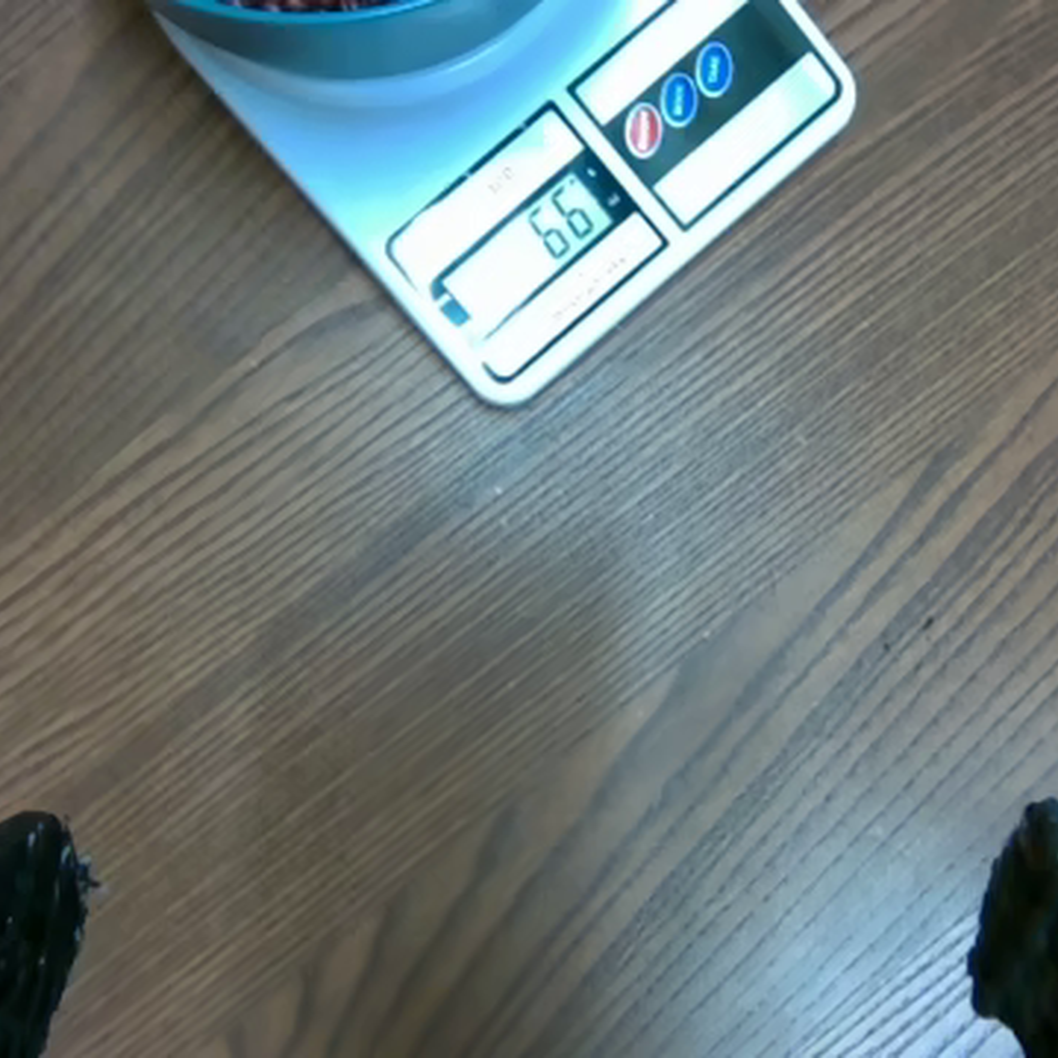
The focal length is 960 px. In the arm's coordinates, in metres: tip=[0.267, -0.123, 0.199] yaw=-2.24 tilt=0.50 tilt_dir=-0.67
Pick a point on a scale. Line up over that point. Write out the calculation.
Scale: at (527, 174)
Going straight down, the gripper lands at: (541, 669)
Offset right in the image ~ -0.006 m
Offset up in the image ~ 0.149 m
Image right, in the arm's axes = (cos(yaw), sin(yaw)) = (cos(-2.24), sin(-2.24)) = (-0.620, -0.784)
Image up, in the arm's axes = (-sin(yaw), cos(yaw)) = (0.784, -0.620)
Move = offset right * image right + offset up * image up = -0.006 * (-0.620, -0.784) + 0.149 * (0.784, -0.620) = (0.121, -0.088) m
Target = tip + move = (0.267, -0.123) + (0.121, -0.088) = (0.388, -0.211) m
Distance to move = sqrt(0.121**2 + (-0.088)**2) = 0.150 m
Lined up before moving (within 0.02 m)? 0.150 >= 0.02, so no
